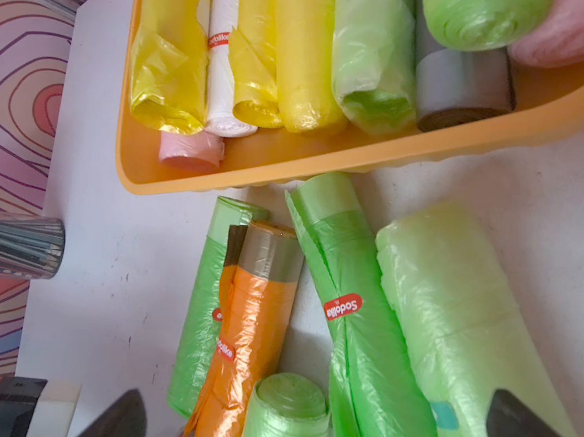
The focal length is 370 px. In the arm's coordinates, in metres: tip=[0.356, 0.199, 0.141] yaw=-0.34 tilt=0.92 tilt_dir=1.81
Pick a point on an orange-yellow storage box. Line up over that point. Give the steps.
Orange-yellow storage box: pixel (376, 156)
Spot straight below the gripper: (430, 370)
Error right in the image ≈ -0.008 m
Error up in the image ≈ 0.084 m
Image right, in the arm's axes = (cos(yaw), sin(yaw)) = (cos(-0.34), sin(-0.34)) = (0.943, -0.333)
Image up, in the arm's axes = (-sin(yaw), cos(yaw)) = (0.333, 0.943)
Move = error right · image right + error up · image up = -0.008 · (0.943, -0.333) + 0.084 · (0.333, 0.943) = (0.020, 0.082) m
Target = tip + move = (0.356, 0.199) + (0.020, 0.082) = (0.376, 0.281) m
Length of the move = √(0.020² + 0.082²) = 0.084 m
Lined up already (within 0.02 m)? 0.084 ≥ 0.02, so no
